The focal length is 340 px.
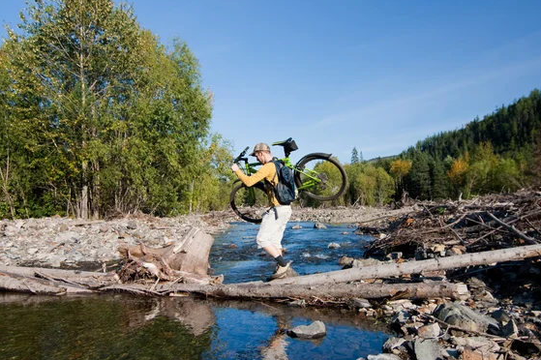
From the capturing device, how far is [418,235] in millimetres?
10782

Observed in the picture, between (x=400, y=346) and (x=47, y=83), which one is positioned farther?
(x=47, y=83)

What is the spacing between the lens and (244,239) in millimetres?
19660

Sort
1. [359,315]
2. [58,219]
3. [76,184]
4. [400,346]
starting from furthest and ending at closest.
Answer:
[76,184], [58,219], [359,315], [400,346]

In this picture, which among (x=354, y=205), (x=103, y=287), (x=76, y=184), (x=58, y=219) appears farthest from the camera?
(x=354, y=205)

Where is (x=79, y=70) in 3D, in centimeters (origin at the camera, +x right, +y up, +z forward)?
(-1279, 736, 2312)

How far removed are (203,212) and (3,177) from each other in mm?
25846

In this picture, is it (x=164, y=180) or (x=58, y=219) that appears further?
(x=164, y=180)

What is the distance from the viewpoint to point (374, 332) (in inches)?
207

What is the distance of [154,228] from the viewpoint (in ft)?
64.0

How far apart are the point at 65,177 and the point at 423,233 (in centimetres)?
2346

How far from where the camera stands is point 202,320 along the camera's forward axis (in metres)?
5.90

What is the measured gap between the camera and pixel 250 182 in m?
7.17

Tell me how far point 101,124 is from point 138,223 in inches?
275

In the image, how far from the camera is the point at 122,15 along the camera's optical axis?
931 inches

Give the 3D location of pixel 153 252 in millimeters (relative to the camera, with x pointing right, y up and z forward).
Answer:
(-2724, -1682, 7958)

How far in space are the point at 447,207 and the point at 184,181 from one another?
20.3 m

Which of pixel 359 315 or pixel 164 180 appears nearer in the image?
pixel 359 315

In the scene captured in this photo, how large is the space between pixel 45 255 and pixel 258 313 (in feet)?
30.9

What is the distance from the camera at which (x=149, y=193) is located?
26.3 m

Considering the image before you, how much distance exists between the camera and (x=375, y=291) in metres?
6.26

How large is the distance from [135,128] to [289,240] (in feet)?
44.9

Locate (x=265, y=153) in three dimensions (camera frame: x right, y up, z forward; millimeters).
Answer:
(-109, 607, 7856)
